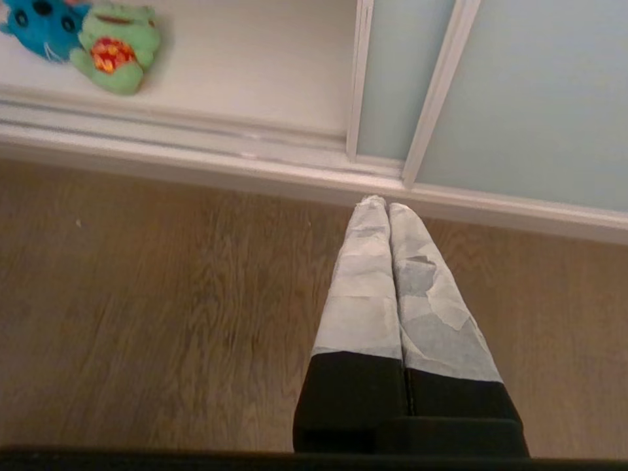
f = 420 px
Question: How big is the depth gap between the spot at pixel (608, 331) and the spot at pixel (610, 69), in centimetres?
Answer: 24.2

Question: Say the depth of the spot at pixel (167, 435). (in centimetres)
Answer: 62.2

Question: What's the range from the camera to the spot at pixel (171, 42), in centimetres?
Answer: 82.0

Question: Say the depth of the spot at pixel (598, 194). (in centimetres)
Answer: 63.0

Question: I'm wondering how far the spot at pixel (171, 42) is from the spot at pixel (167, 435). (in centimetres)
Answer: 68.9

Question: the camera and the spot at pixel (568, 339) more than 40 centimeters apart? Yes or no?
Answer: yes

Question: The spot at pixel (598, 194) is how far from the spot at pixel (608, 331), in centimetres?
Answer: 24.1

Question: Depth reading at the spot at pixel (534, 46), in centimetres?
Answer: 43.0

